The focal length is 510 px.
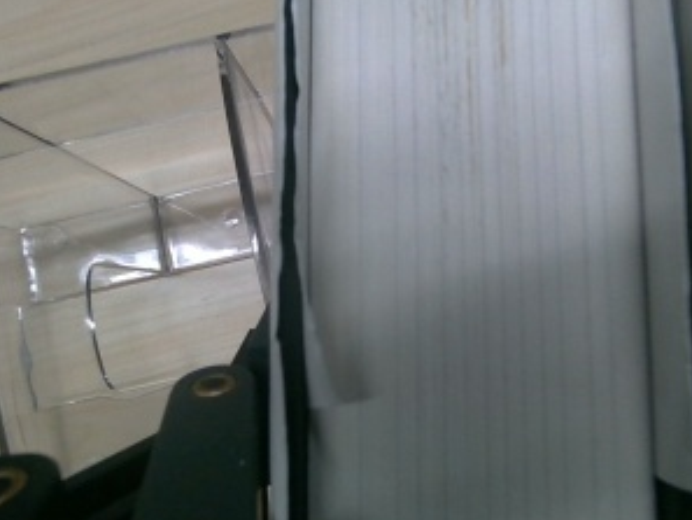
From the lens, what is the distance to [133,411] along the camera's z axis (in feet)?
0.87

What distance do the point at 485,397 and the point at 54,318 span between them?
26.9 centimetres

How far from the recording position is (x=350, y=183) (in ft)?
0.23

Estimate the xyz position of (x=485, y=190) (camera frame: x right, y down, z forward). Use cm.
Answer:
(1.9, -0.9, 6.7)

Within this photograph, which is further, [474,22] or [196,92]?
[196,92]

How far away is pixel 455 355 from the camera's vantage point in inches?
2.59

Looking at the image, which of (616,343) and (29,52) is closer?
(616,343)

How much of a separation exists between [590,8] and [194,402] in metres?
0.08

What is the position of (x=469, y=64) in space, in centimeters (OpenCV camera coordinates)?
(1.7, -2.7, 6.8)

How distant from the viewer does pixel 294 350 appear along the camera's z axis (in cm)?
7.0

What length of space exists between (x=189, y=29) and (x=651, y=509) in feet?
0.98

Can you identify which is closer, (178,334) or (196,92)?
(196,92)

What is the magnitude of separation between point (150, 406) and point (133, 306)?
0.05 meters

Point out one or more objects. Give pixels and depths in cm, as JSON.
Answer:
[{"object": "thick white book", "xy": [490, 266], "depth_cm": 6.6}]

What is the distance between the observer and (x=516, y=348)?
65 mm

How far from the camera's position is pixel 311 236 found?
0.231 feet

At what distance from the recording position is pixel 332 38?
0.235 feet

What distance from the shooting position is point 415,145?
0.07m
